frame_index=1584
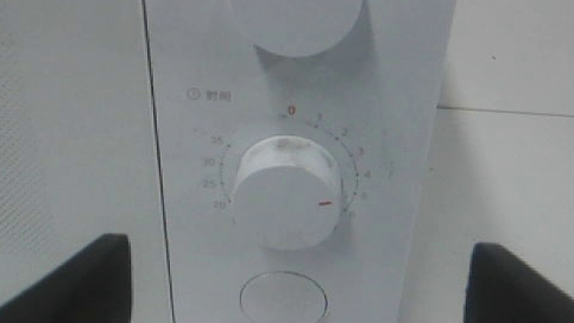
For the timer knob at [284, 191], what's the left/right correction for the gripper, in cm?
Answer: 0.5 cm to the left.
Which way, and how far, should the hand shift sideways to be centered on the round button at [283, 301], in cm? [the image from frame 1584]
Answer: 0.7 cm to the left.
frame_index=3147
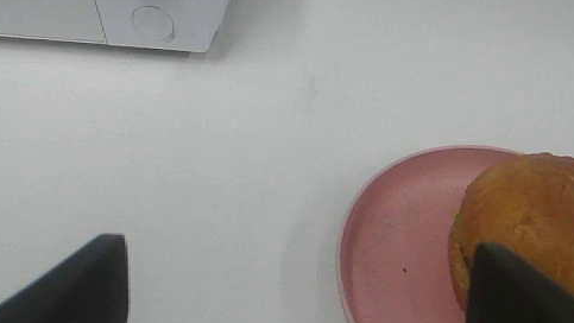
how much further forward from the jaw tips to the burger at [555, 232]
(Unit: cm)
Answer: 15.6 cm.
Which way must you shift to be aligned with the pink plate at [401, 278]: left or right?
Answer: Right.
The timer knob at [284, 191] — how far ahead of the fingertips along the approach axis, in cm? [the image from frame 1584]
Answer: 7.1 cm.
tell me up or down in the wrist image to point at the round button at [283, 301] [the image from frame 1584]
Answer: Down.
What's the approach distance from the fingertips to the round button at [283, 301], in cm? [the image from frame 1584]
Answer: 10.0 cm.
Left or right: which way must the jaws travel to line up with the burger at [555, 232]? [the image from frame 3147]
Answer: Right.
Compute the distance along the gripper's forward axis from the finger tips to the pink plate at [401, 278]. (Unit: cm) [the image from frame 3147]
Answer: 22.4 cm.
